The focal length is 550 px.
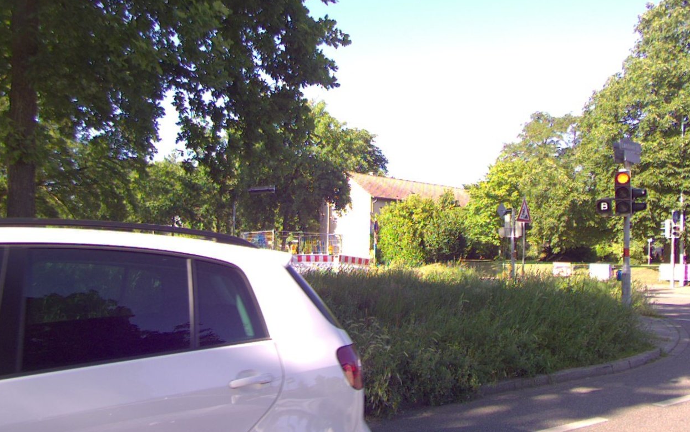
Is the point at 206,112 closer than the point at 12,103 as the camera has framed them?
No

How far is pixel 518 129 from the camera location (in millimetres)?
63350

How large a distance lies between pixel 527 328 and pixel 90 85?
19.1 ft

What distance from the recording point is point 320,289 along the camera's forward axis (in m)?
2.55

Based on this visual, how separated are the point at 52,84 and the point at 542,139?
56.5m

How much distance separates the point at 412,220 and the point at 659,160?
2176 cm

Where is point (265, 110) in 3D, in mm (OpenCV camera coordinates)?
(-908, -1148, 6191)

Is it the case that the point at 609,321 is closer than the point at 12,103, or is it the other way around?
the point at 12,103

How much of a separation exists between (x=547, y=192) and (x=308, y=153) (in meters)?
14.1

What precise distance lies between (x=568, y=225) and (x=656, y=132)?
9.70 m

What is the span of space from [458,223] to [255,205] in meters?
17.8

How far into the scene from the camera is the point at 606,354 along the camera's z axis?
7925mm

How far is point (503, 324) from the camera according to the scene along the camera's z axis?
748 centimetres

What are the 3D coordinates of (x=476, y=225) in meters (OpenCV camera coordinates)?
(9.86, 0.71, 42.07)

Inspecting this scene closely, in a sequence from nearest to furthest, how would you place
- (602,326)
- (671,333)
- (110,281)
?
(110,281)
(602,326)
(671,333)

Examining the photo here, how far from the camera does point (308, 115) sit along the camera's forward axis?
626 centimetres

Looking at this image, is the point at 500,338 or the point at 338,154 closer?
the point at 500,338

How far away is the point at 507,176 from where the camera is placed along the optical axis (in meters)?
41.8

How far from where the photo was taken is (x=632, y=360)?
8.04 meters

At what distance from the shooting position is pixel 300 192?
3113cm

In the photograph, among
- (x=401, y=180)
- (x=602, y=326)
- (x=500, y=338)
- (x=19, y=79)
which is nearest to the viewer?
(x=19, y=79)

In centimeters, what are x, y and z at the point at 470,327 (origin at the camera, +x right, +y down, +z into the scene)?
(151, 131, 668)

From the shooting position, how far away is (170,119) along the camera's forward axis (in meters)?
7.73
